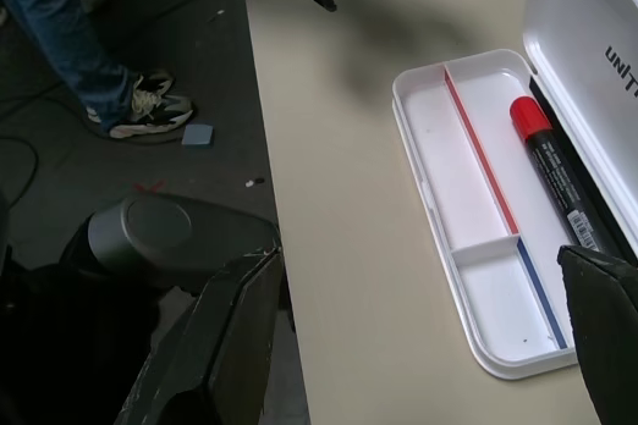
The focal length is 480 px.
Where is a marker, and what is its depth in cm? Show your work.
Position in the image: (579, 217)
Endpoints: (548, 190), (576, 175)
Size in pixels = sqrt((576 - 548)**2 + (190 - 175)**2) = 32 px
Physical size ~ 1.6 cm
Depth = focal length * physical size / size in pixels = 480 * 1.6 / 32 = 24.0 cm
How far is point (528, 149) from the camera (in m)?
0.269
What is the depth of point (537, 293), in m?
0.229
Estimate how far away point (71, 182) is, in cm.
133.9
